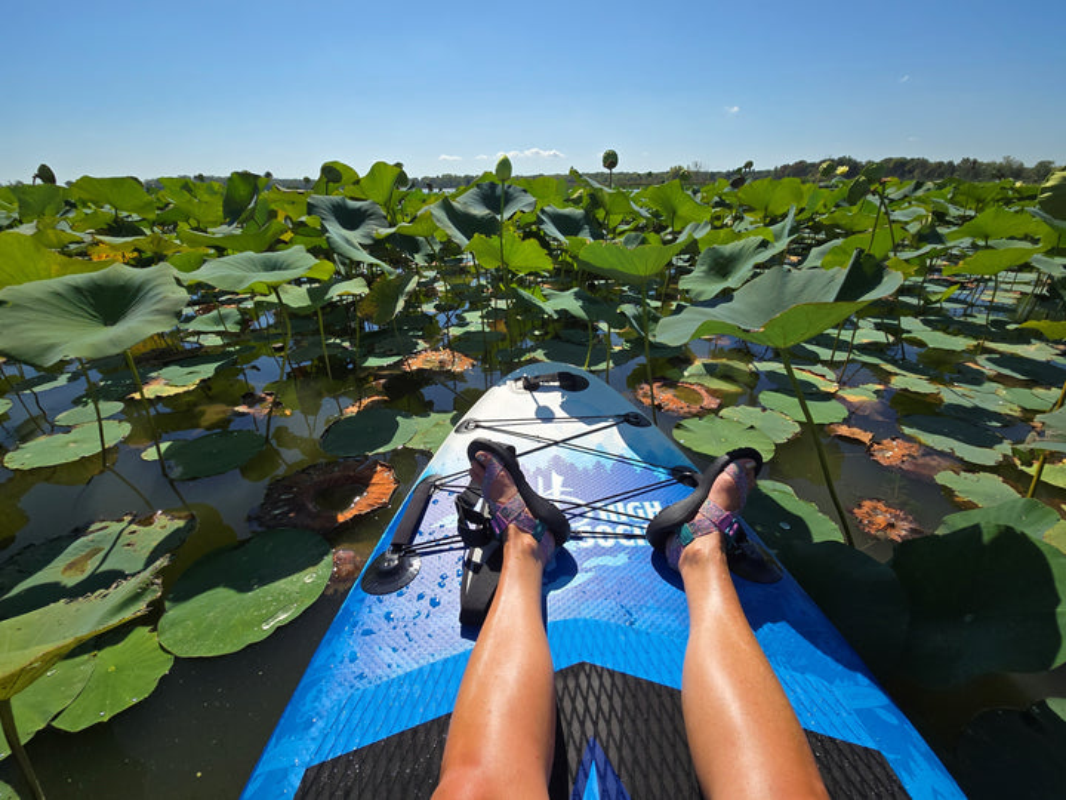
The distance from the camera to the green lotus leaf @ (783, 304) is 0.900 m.
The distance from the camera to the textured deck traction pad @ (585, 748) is 0.546 m.
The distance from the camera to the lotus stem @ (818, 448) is 0.861 m.
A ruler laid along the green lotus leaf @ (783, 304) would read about 0.444 m.
